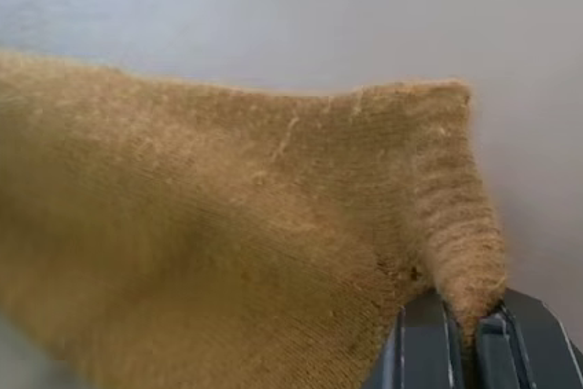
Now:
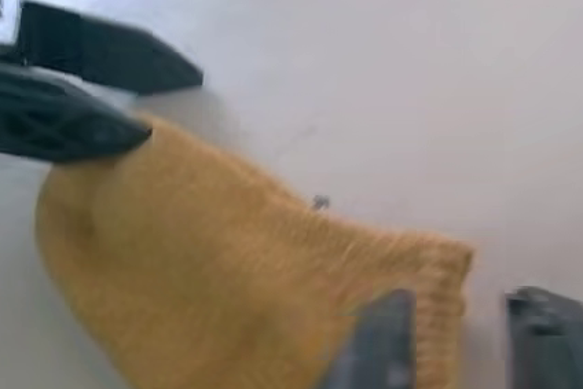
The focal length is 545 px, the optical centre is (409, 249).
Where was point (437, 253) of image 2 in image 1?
moved
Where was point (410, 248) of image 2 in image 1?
moved
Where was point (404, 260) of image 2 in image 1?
moved
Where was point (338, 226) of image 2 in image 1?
moved
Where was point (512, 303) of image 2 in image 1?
on the gripper
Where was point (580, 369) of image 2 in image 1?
on the gripper
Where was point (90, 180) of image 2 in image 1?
out of view
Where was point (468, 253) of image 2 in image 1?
moved
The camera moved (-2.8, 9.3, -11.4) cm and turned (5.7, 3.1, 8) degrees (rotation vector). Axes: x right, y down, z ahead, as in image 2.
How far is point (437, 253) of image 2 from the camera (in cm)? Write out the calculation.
Same point in image 1: it moved, so can't triangulate
Depth ~ 12.5 cm
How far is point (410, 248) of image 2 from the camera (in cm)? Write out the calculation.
Same point in image 1: it moved, so can't triangulate
Depth ~ 13.0 cm
